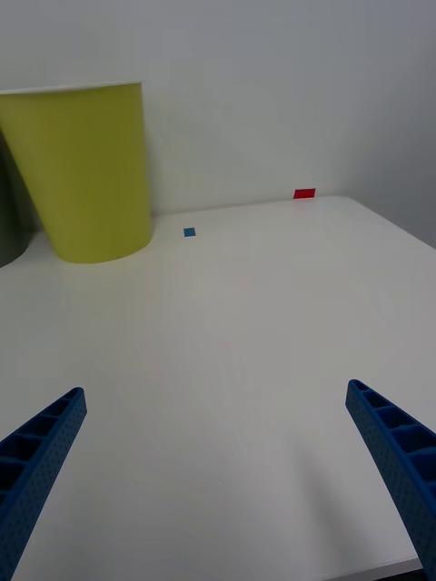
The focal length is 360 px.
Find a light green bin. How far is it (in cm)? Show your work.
Pixel: (90, 172)
Opposite edges: (69, 89), (82, 263)
Span in pixels = sqrt((82 - 69)^2 + (263 - 89)^2) = 174 px
Actual span ≈ 23.3 cm
Distance = focal length * actual span / span in pixels = 360 * 23.3 / 174 = 48.2 cm
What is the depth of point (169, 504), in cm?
22.3
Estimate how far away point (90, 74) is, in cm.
57.7
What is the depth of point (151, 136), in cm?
62.4
